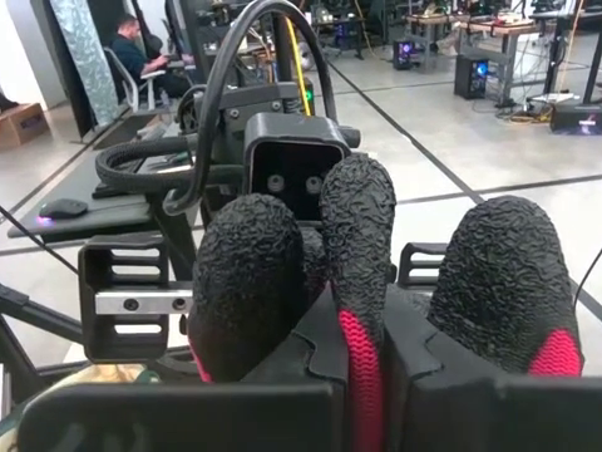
<question>Would you say the spot at (29, 82) sits under 12 metres away from the camera? Write 1 for yes and 0 for no.</question>
<answer>1</answer>
<question>What depth would a depth sensor at the camera report for the spot at (403, 214)? I need it in meters.</question>
<answer>The camera is 2.77 metres from the spot at (403, 214).</answer>
<question>What is the depth separation between the spot at (70, 274) and the spot at (59, 20), the farther of the two? I need it in meters.</question>
<answer>1.93 metres.</answer>
<question>The spot at (521, 28) vs the spot at (433, 86), which is nearer the lens?</question>
<answer>The spot at (521, 28) is the nearer one.</answer>
